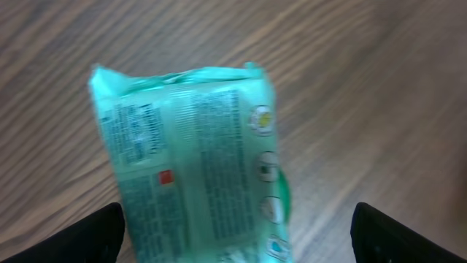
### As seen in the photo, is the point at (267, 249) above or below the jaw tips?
below

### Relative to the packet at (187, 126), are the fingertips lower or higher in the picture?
lower

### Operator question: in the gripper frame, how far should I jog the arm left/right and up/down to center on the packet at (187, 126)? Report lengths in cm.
left: 2 and up: 3

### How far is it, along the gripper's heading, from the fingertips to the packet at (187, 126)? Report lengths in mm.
13

